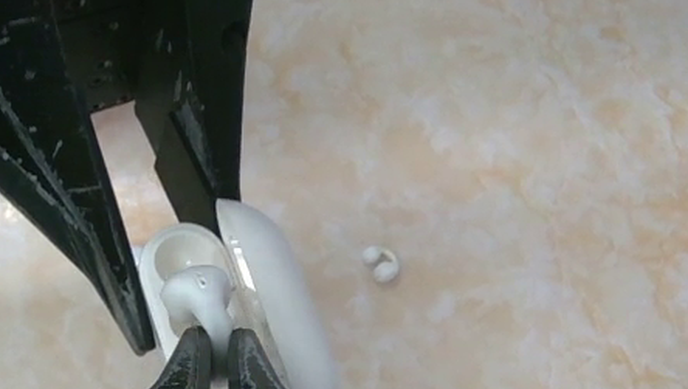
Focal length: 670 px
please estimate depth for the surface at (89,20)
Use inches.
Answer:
6.6 inches.
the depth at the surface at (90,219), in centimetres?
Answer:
15.9 centimetres.
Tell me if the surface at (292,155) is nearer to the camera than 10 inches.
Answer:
No.
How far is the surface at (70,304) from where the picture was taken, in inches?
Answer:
17.0 inches.
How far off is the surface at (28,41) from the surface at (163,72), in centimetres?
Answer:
4.7 centimetres.
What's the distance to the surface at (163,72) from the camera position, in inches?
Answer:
7.0 inches.
